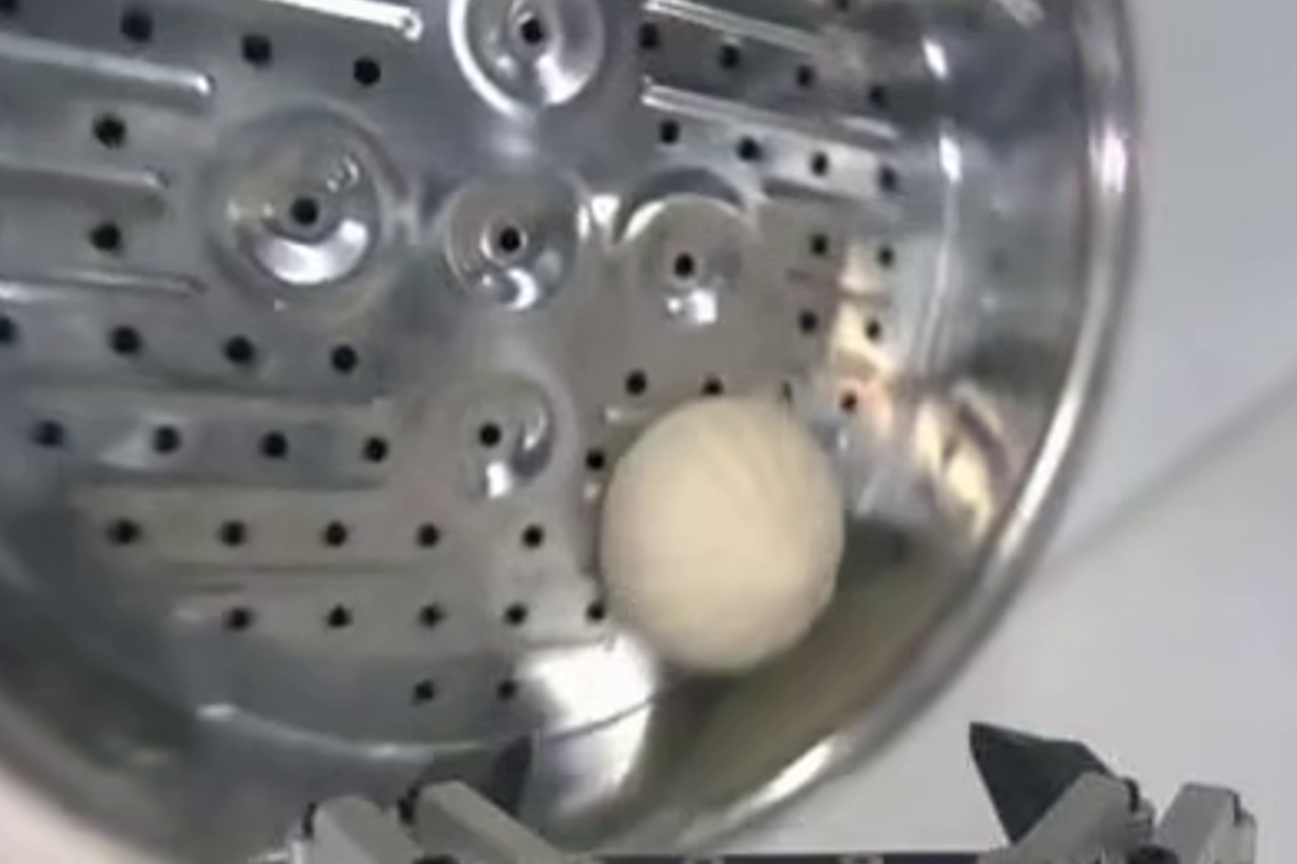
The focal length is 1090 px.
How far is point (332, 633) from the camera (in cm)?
28.3
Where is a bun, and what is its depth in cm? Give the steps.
Position in the image: (722, 531)
Opposite edges: (721, 395), (721, 673)
Apparent size = 673 - 395 = 278 px
Actual size: about 7.5 cm
Distance from the camera = focal length * actual size / apparent size = 1090 * 7.5 / 278 = 29.4 cm
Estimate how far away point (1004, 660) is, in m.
0.570
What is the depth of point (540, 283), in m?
0.283
